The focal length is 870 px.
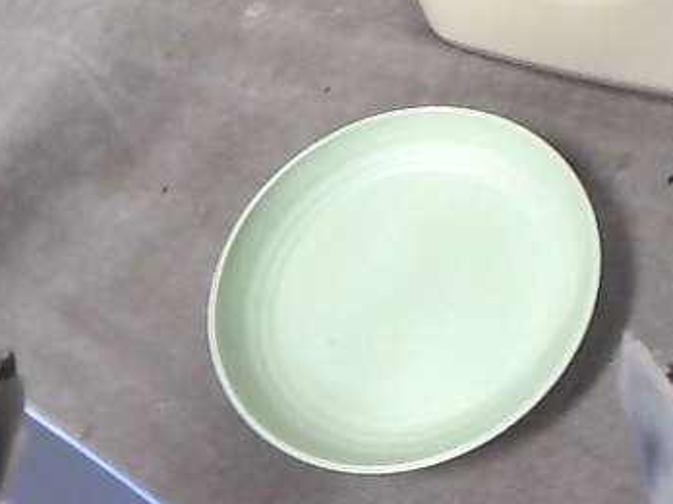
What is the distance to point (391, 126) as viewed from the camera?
0.475m

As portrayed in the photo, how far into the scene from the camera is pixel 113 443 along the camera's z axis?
1.549 ft

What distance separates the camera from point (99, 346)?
50.9 cm

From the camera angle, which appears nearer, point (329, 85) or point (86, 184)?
point (329, 85)

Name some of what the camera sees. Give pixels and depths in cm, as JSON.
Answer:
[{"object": "plate", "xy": [407, 290], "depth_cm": 44.2}, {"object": "table", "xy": [86, 55], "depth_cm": 65.7}]

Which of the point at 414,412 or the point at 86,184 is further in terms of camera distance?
the point at 86,184

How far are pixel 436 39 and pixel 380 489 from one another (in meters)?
0.271

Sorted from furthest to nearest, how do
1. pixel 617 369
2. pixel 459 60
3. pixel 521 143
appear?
pixel 459 60, pixel 521 143, pixel 617 369

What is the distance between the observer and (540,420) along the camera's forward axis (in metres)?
0.391

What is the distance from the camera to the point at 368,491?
406 mm

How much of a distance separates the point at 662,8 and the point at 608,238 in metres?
0.110

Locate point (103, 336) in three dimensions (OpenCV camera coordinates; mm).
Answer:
(-136, 49, 511)

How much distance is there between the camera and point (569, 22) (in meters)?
0.415

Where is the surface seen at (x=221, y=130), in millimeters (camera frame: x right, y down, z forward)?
(-74, -79, 560)

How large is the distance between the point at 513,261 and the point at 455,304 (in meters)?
0.035

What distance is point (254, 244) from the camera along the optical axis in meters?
0.475

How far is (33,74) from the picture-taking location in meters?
0.671

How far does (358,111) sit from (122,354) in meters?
0.198
